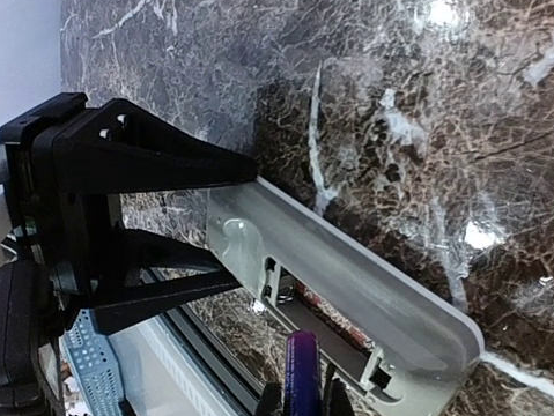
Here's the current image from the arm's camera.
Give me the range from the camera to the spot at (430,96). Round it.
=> I'd estimate 4in.
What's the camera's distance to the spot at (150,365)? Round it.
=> That's 17in.
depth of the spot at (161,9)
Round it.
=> It's about 9in away.
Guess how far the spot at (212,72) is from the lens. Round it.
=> Estimated at 7in.
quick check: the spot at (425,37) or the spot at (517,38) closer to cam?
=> The spot at (517,38) is in front.
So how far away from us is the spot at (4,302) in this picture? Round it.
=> I'd estimate 4in.
